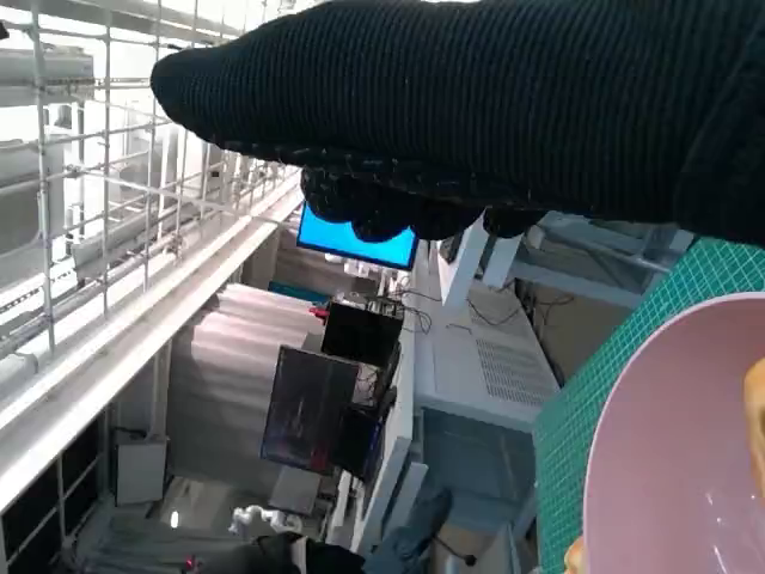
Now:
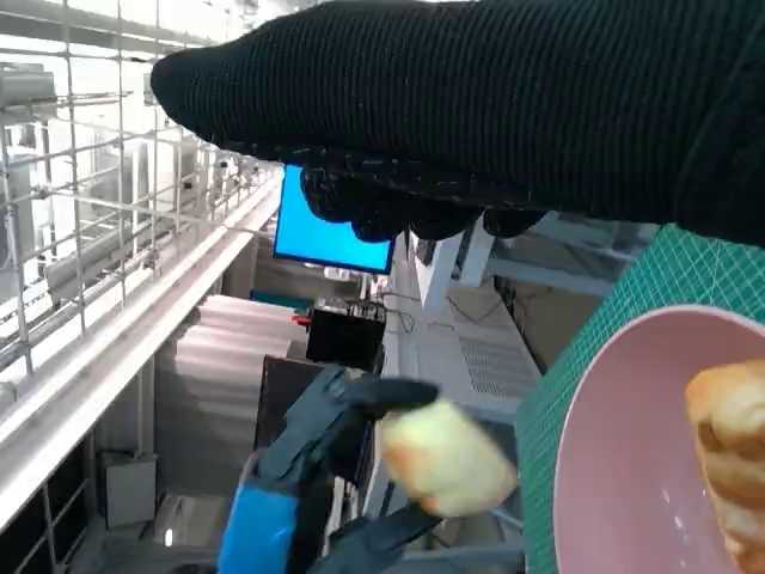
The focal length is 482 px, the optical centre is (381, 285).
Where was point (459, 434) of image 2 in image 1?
moved
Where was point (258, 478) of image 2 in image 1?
moved
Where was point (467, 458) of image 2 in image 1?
moved
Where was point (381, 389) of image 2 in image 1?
moved
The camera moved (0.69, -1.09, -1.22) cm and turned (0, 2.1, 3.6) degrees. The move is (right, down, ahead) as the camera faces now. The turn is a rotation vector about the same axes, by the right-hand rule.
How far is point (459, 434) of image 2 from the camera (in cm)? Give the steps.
Same point in image 1: it moved, so can't triangulate
Depth ≈ 24.2 cm
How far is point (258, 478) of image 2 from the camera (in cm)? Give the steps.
Same point in image 1: it moved, so can't triangulate
Depth ≈ 23.0 cm
